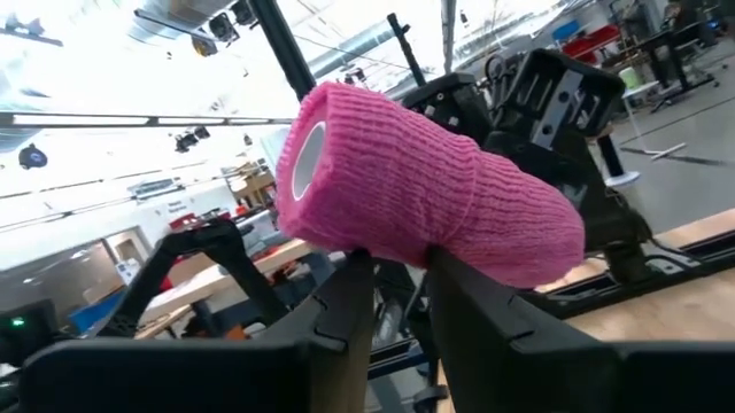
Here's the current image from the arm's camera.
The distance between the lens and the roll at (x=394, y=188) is 97 mm.
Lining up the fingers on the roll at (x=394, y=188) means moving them 3 mm to the left and 25 mm up.
